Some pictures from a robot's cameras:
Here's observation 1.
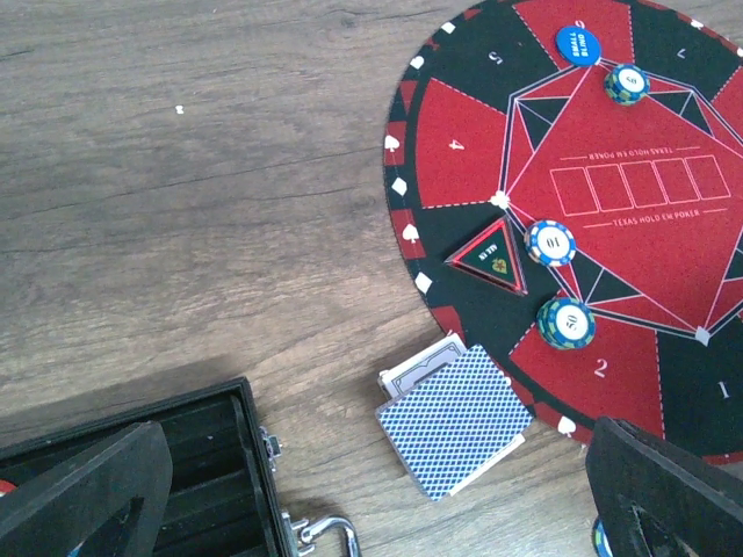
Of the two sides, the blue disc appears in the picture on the right.
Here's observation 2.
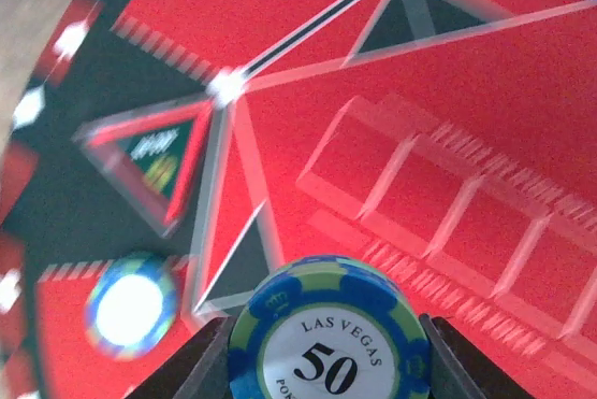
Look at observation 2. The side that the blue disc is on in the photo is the left.
